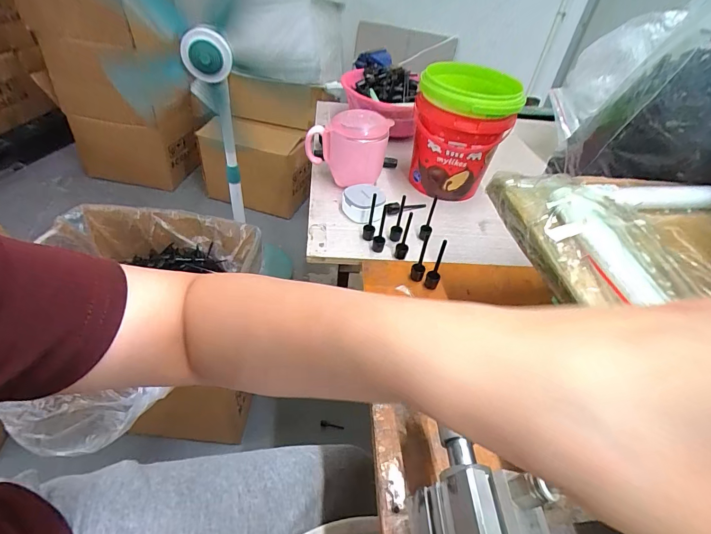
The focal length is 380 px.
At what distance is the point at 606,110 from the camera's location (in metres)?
0.403

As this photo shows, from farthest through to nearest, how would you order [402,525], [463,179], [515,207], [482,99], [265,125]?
[265,125] → [463,179] → [482,99] → [515,207] → [402,525]

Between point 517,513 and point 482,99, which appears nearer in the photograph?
point 517,513

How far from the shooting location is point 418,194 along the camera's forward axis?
54.4cm

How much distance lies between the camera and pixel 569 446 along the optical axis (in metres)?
0.088

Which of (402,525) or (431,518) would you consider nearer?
(431,518)

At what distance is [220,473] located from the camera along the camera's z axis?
0.401 metres

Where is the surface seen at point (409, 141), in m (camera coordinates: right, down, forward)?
(0.096, -0.227, 0.677)

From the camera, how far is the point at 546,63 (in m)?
1.533

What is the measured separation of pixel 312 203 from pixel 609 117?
1.169ft

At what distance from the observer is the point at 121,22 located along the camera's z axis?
1251mm

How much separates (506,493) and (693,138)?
0.369 meters

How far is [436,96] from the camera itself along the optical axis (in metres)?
0.477

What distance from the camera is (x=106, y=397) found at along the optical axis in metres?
0.566

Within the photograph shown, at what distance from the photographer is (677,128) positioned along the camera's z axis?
1.158ft

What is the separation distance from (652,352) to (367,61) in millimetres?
816

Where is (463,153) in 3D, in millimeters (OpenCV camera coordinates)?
(142, -148, 491)

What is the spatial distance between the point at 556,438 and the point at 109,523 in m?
0.401

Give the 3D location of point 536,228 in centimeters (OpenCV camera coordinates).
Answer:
(13.7, -2.9, 28.4)

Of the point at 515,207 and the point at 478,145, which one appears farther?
the point at 478,145

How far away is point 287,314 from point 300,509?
324 millimetres

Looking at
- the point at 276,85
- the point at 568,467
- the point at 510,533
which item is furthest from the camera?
the point at 276,85

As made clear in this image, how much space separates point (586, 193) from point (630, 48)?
40.2cm
